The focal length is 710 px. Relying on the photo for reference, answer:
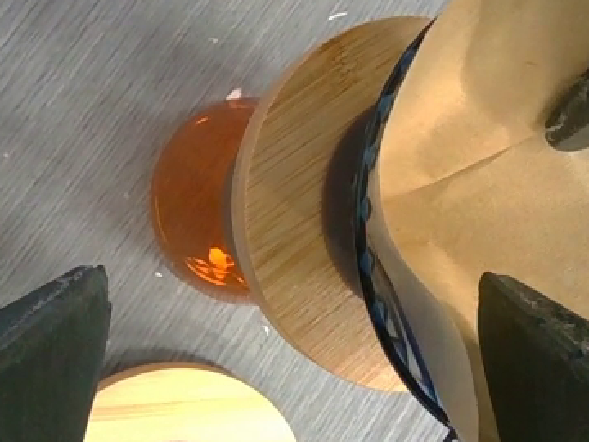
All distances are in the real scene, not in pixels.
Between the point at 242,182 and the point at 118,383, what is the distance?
140 millimetres

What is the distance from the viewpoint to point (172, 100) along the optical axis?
30.3 cm

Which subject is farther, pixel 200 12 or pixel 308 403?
pixel 308 403

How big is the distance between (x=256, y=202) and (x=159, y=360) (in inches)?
6.30

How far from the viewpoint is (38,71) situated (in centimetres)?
28.2

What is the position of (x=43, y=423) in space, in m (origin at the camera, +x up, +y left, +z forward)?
(-0.032, 0.040, 0.114)

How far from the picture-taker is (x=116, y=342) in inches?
11.82

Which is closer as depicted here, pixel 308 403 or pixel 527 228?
pixel 527 228

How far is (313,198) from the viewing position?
175 mm

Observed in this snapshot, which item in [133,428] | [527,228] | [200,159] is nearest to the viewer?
[527,228]

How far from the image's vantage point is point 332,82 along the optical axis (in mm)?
176

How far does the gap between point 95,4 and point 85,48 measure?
1.9 cm

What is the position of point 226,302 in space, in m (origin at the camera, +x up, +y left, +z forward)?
(-0.036, 0.030, 0.314)

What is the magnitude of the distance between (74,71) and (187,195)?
2.70 inches

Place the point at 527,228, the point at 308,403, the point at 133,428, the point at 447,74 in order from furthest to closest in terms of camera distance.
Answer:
1. the point at 308,403
2. the point at 133,428
3. the point at 527,228
4. the point at 447,74

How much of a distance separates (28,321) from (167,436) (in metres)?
0.188

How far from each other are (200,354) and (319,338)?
0.148 m

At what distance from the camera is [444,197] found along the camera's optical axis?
0.170 metres

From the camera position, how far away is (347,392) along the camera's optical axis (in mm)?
344

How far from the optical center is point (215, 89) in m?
0.310

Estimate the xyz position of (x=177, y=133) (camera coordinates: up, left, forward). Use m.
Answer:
(0.038, 0.050, 0.302)

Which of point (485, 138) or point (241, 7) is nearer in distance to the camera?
point (485, 138)

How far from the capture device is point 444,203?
171 mm
